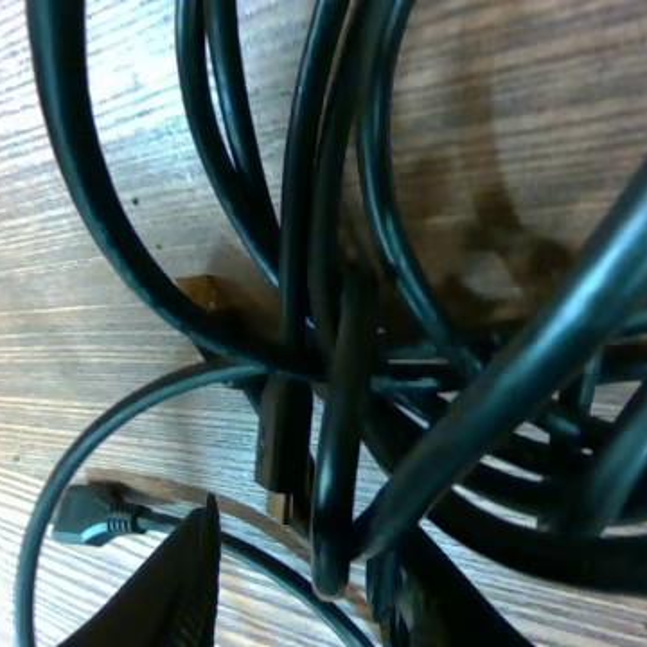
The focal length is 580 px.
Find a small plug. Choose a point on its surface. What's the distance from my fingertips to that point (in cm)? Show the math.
Where the fingertips would meet: pixel (300, 536), depth ≈ 9.5 cm
Small plug: pixel (97, 518), depth ≈ 20.4 cm
Ahead = object depth - fingertip depth = 20.4 - 9.5 = 10.9 cm
Right of the fingertips ≈ -7.1 cm
Down from the fingertips ≈ 3.4 cm
Total distance = √(ahead² + right² + down²) = √(10.9² + (-7.1)² + 3.4²) = 13.4 cm
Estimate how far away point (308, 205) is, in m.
0.114
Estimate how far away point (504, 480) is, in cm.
10.0
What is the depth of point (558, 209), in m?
0.102
